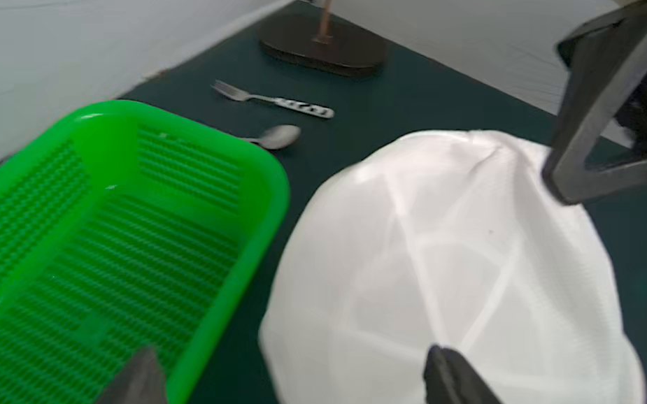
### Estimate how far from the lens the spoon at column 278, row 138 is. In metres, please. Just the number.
0.613

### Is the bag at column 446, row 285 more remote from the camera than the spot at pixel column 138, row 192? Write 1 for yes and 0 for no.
0

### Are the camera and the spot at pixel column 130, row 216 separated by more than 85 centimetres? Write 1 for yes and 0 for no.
0

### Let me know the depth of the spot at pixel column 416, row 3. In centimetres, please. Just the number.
80.9

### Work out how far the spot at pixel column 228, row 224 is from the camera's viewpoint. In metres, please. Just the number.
0.525

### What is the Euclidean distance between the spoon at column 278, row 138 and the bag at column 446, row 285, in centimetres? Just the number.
45.7

